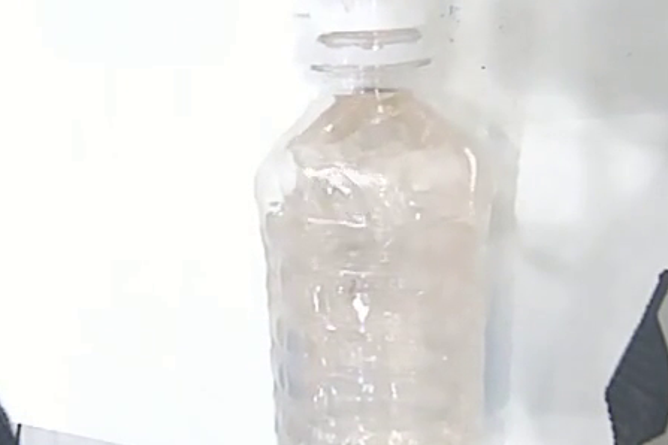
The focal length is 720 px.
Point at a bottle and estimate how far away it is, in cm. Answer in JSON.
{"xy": [375, 200], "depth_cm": 19.1}
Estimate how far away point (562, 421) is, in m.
0.248
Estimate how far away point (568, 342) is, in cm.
23.7
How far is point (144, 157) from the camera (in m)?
0.252
